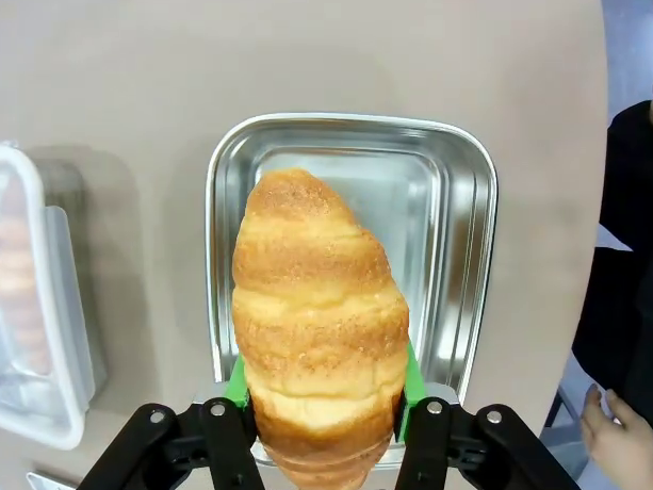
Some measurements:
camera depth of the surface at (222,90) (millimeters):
200
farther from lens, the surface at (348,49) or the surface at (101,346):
surface at (101,346)
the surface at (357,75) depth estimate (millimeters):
199
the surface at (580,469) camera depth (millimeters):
847
